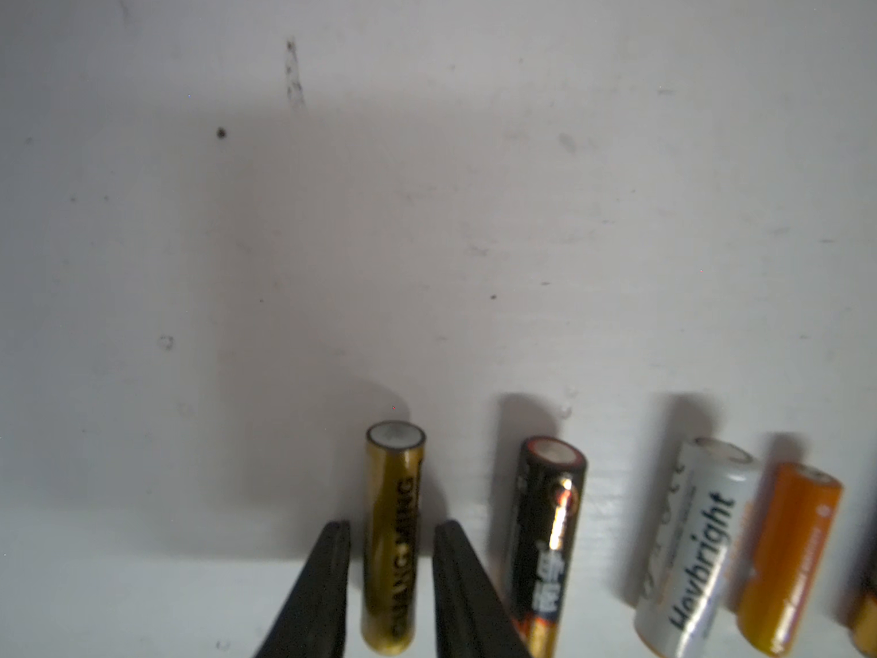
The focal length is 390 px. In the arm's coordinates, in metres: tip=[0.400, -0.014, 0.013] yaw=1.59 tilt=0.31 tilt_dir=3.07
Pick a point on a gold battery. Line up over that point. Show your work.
Gold battery: pixel (395, 487)
Going straight down, the gripper lands at: (395, 537)
Error right in the image: about -0.001 m
Error up in the image: about 0.020 m
Image right, in the arm's axes = (cos(yaw), sin(yaw)) = (cos(1.59), sin(1.59)) = (-0.019, 1.000)
Image up, in the arm's axes = (-sin(yaw), cos(yaw)) = (-1.000, -0.019)
Move = error right * image right + error up * image up = -0.001 * (-0.019, 1.000) + 0.020 * (-1.000, -0.019) = (-0.020, -0.001) m
Target = tip + move = (0.400, -0.014) + (-0.020, -0.001) = (0.380, -0.015) m
Length of the move = sqrt((-0.020)^2 + (-0.001)^2) = 0.02002 m
Lined up before the move (within 0.02 m)? 0.02002 >= 0.02, so no
